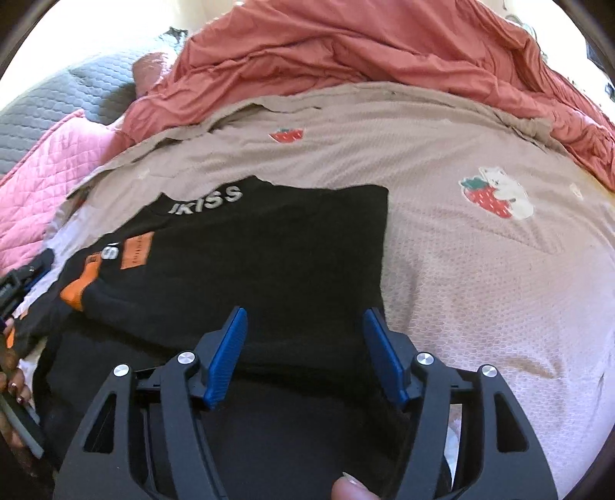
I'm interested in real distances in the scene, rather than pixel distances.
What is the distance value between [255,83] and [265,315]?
1.705ft

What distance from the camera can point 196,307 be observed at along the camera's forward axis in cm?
16.2

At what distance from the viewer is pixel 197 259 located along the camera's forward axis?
0.195 meters

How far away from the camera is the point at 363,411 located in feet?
0.343

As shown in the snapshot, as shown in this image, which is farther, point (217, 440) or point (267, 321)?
point (267, 321)

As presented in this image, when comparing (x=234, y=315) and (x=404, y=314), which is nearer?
(x=234, y=315)

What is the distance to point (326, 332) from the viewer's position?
0.445ft

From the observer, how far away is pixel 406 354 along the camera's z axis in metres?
0.077

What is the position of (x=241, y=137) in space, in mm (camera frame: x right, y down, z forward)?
(-108, -195, 351)

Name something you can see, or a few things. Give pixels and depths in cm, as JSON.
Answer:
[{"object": "beige sheet", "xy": [481, 269], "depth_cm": 14.6}]

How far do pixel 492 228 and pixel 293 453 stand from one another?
0.762ft

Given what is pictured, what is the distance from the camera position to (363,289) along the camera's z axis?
14.8cm

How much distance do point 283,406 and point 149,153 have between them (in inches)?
22.56

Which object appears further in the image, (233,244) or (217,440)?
(233,244)

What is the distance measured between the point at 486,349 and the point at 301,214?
0.177 metres

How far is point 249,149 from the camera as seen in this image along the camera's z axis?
317 millimetres

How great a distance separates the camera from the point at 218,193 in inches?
9.53

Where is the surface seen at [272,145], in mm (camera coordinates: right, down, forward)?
(-47, -153, 310)
